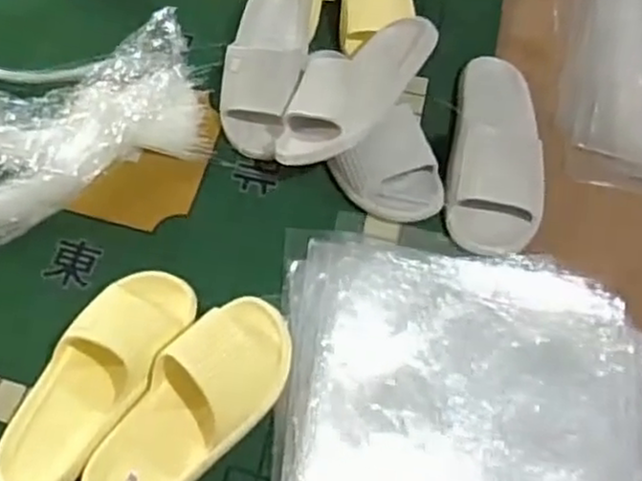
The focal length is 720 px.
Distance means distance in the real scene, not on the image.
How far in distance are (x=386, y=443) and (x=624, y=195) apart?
401 millimetres

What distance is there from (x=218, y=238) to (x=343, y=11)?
1.155 feet

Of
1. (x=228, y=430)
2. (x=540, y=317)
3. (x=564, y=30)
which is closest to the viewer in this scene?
(x=228, y=430)

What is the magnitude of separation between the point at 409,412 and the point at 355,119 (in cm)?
29.9

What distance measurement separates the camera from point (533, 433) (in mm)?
731

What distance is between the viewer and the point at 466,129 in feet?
2.693

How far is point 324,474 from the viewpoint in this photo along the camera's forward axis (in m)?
0.676

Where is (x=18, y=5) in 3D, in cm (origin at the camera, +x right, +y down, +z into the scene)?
(-45.3, -35.0, 98.4)

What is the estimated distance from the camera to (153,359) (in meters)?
0.712

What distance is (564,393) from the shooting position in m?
0.745

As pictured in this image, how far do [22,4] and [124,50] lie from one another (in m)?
0.288

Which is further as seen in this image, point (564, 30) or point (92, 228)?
point (564, 30)

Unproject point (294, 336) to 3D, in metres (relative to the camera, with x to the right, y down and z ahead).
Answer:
(-0.032, 0.093, 0.752)

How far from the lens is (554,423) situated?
28.89 inches

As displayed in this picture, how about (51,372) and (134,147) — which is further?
(134,147)

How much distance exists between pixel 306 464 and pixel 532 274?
0.310 m

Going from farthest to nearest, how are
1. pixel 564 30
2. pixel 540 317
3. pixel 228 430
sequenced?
pixel 564 30
pixel 540 317
pixel 228 430

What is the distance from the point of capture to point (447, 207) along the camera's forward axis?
32.51 inches

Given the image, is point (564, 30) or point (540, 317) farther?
point (564, 30)

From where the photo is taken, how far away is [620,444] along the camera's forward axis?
722mm

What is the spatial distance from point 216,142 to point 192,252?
0.455ft

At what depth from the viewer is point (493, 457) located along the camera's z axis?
2.363 ft

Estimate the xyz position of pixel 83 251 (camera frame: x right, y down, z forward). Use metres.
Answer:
(-0.272, 0.012, 0.798)
